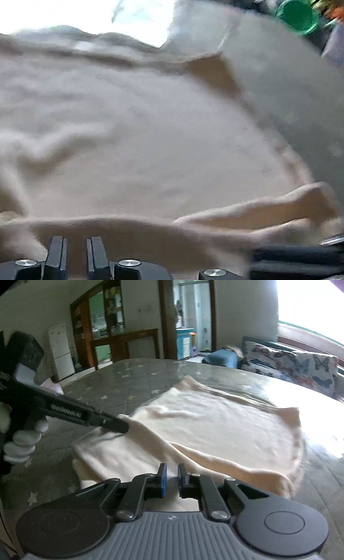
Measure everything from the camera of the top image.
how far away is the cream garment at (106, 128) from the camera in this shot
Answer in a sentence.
Seen from the camera, the cream garment at (106, 128) lies at a depth of 28.9 cm.
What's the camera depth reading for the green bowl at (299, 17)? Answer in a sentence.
The green bowl at (299, 17) has a depth from the camera of 220.5 cm.
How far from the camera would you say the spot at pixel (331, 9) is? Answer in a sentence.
Looking through the camera, the spot at pixel (331, 9) is about 223.9 cm away.
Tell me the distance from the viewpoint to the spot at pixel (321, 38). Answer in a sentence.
From where the picture was taken, the spot at pixel (321, 38) is about 215.7 cm away.
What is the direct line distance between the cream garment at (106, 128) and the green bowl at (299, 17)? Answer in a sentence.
As the crow flies, the cream garment at (106, 128) to the green bowl at (299, 17) is 221.0 cm.
